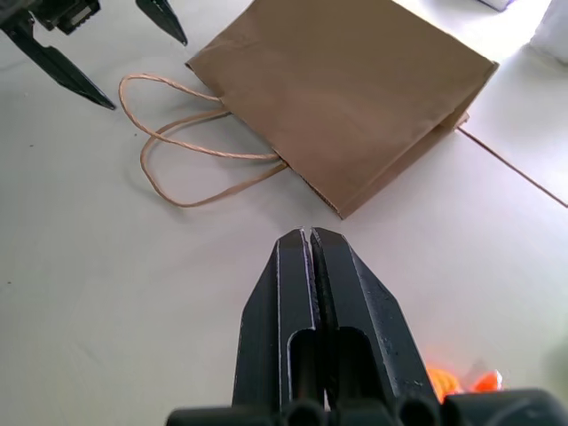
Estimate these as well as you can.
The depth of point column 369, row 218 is 25.0 cm.
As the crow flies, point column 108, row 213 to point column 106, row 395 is 11.8 cm.
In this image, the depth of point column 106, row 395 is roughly 19.1 cm.
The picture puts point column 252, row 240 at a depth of 24.0 cm.
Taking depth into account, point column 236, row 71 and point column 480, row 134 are 21.5 cm apart.
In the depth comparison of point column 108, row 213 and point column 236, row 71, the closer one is point column 108, row 213.
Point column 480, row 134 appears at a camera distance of 29.4 cm.
